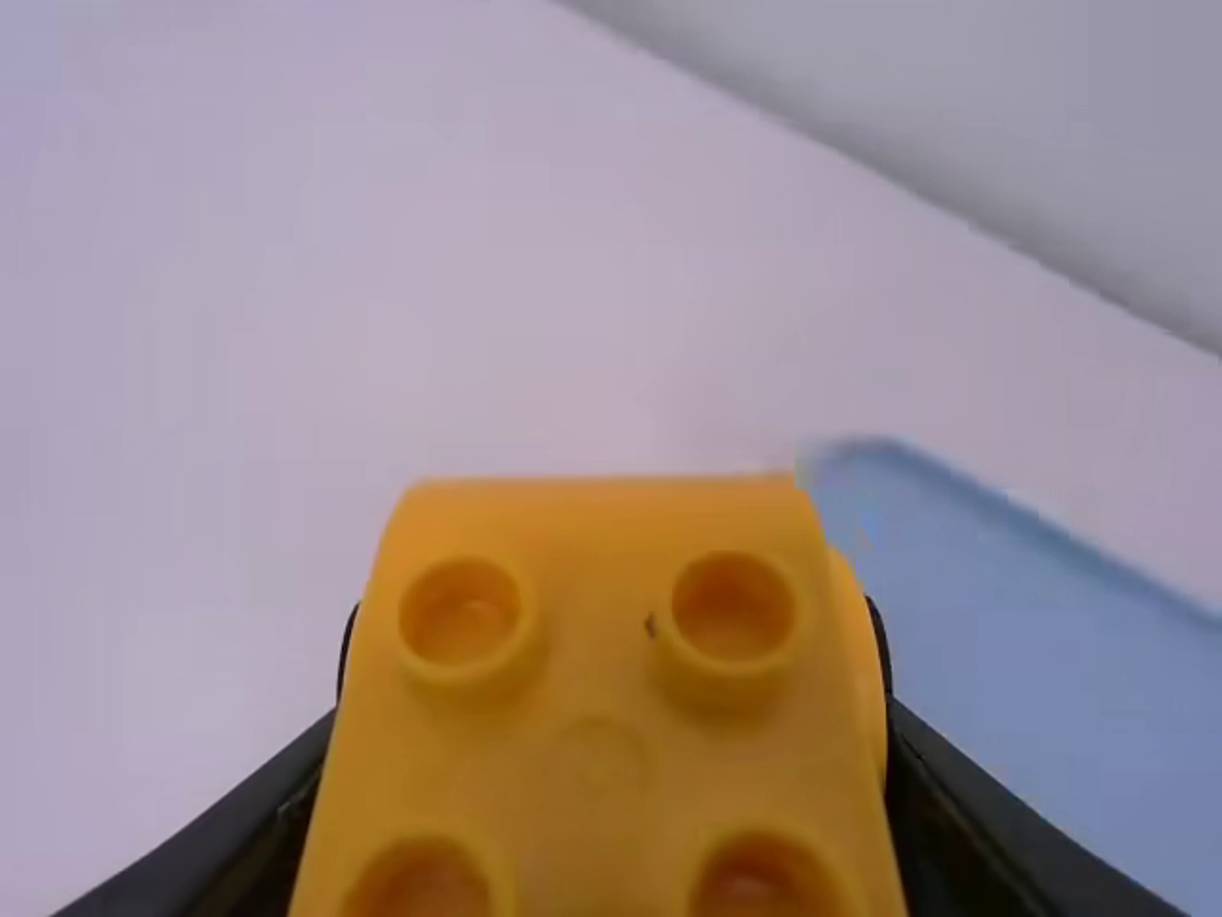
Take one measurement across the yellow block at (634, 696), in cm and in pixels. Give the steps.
Physical size ≈ 4.8 cm
Opposite edges: (344, 696), (881, 696)
Apparent size = 881 - 344 = 537 px
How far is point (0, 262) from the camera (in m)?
0.217
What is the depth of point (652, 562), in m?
0.068
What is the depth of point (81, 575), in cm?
19.1
